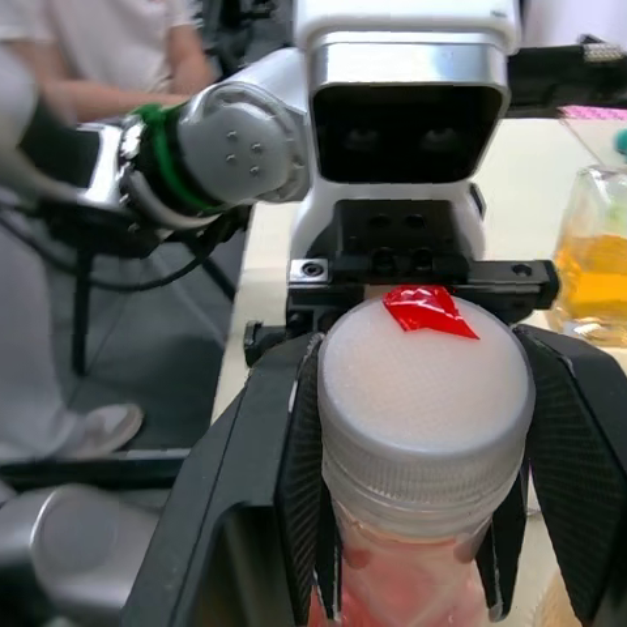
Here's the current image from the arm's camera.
Report the point-to-point distance between the white cap at x=425, y=379 and the person at x=123, y=54.
a: 2482 mm b: 5457 mm c: 1128 mm
c: 1128 mm

20 mm: is the white cap at x=425, y=379 wider than that?
a: No b: Yes
b: Yes

Ranking the person at x=123, y=54 and the white cap at x=425, y=379 by distance from the camera, which comes out farther?
a: the white cap b: the person
b: the person

